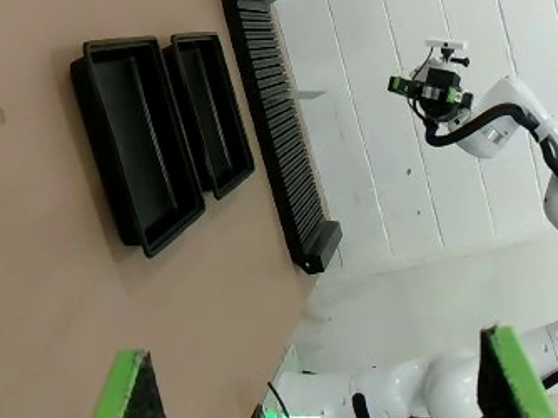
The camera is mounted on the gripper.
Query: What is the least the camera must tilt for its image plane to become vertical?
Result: Around 19 degrees
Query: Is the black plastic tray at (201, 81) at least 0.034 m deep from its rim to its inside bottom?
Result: No
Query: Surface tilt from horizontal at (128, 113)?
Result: Around 0 degrees
